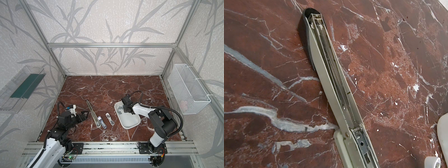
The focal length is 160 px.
depth at the spot at pixel (301, 150) - 16.9 centimetres
the spot at pixel (439, 6) observed depth - 53.0 centimetres
the spot at pixel (298, 104) range from camera - 18.2 centimetres
